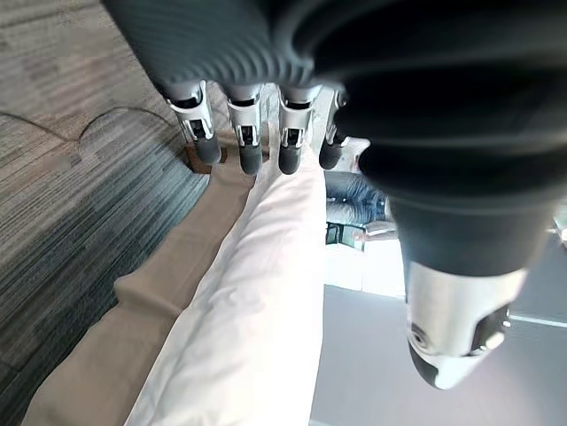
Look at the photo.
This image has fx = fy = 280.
Need to know the nearer one: the point at (141, 289) or the point at (190, 26).

point at (190, 26)

Give the depth of the point at (143, 279) relative to the camera. [cm]

56.0

Let me know the depth of the point at (47, 202). [cm]

62.6

What's the distance from my viewpoint to the point at (182, 167) (cm)?

105.1

Check: the point at (516, 191) nearer than 12 centimeters to camera?

Yes.

